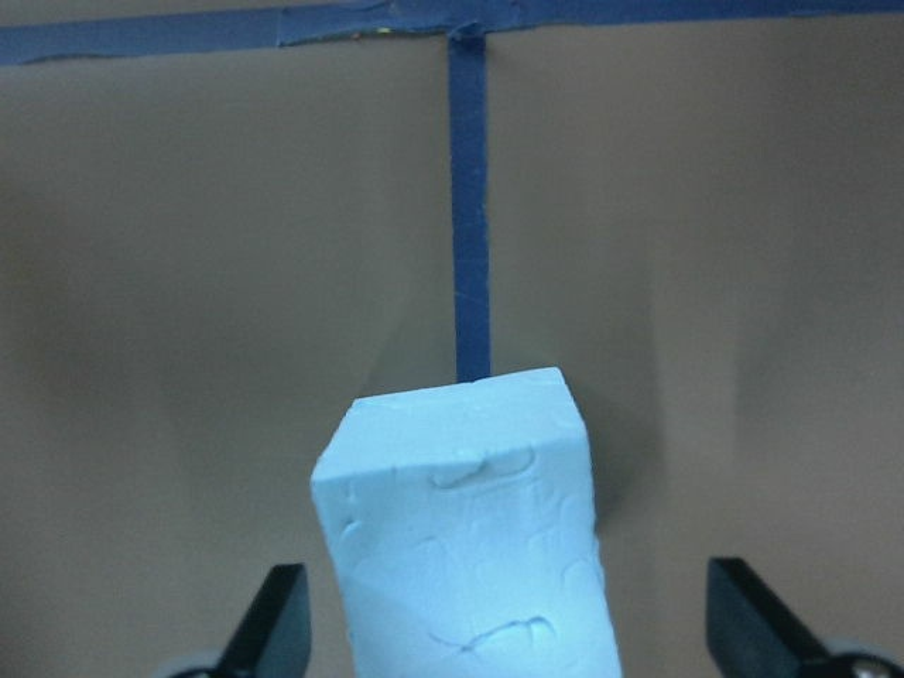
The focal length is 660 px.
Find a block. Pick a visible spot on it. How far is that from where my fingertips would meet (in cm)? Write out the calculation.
Where the fingertips would meet: at (503, 575), depth ≈ 16.0 cm
Block: at (454, 490), depth ≈ 13.7 cm
Forward = object depth - fingertip depth = 13.7 - 16.0 = -2.3 cm
Right of the fingertips ≈ -1.2 cm
Down from the fingertips ≈ -2.6 cm
Straight-line distance = sqrt(forward^2 + right^2 + down^2) = sqrt((-2.3)^2 + (-1.2)^2 + (-2.6)^2) = 3.7 cm
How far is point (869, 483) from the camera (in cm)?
19.2
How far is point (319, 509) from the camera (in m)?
0.14
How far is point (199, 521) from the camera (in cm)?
20.6
